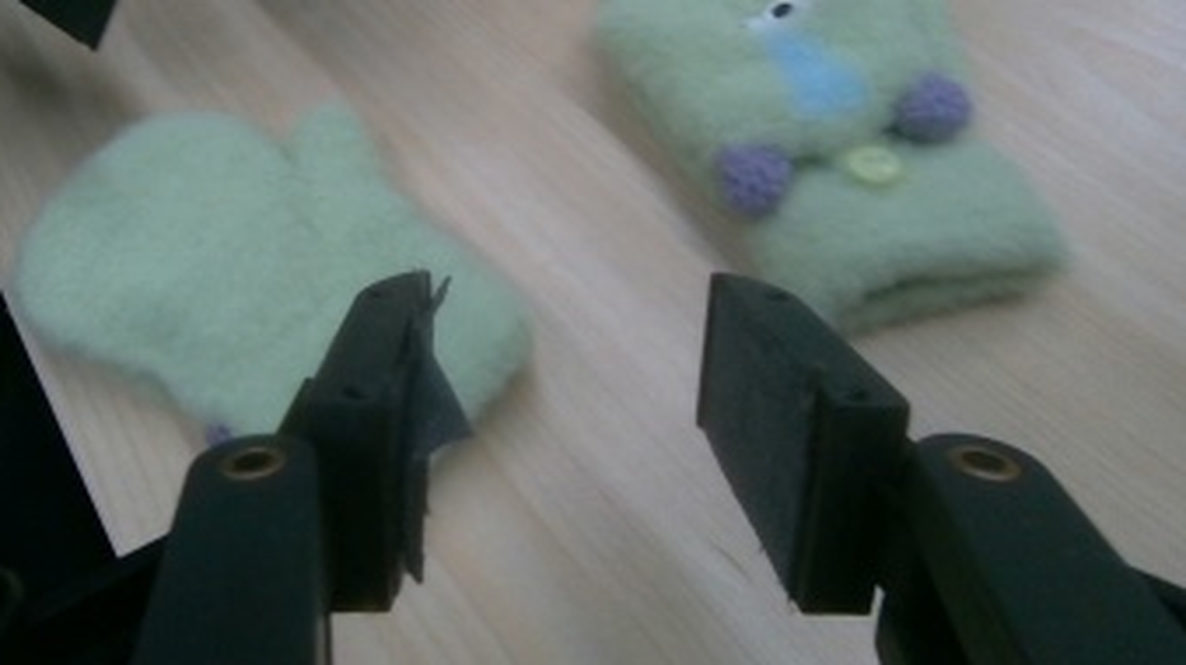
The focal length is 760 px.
What distance is the purple bobble @ (935, 110) from the camera at?
a: 16.1 centimeters b: 26.1 centimeters c: 42.3 centimeters
a: 16.1 centimeters
Please work out how wide the purple bobble @ (935, 110) is. Give it in centimeters.
1.6 centimeters
